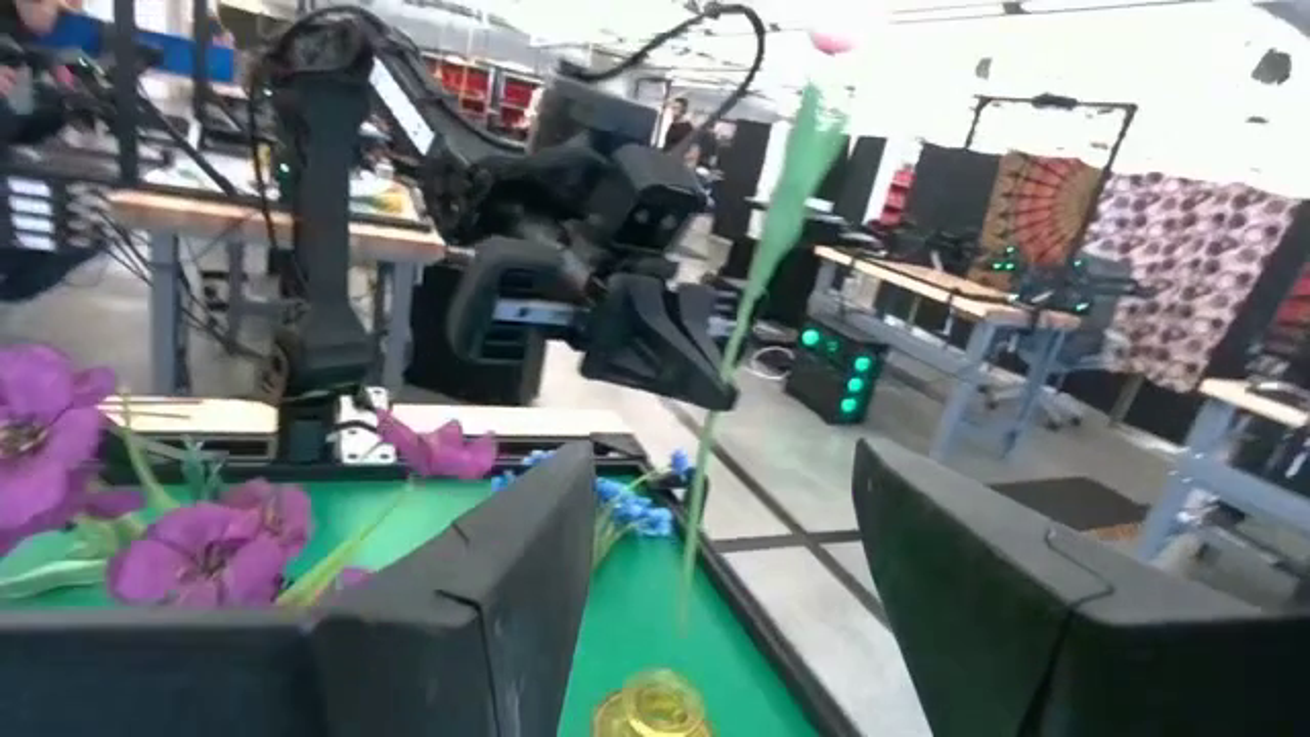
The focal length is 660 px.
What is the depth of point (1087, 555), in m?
0.066
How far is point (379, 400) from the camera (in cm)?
74.7
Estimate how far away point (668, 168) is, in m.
0.356
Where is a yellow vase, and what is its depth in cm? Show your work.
Location: (656, 705)
Edges: (600, 703), (703, 703)
Size in pixels = 703 - 600 = 103 px
Actual size: about 5.9 cm
Depth = focal length * actual size / size in pixels = 660 * 5.9 / 103 = 37.8 cm
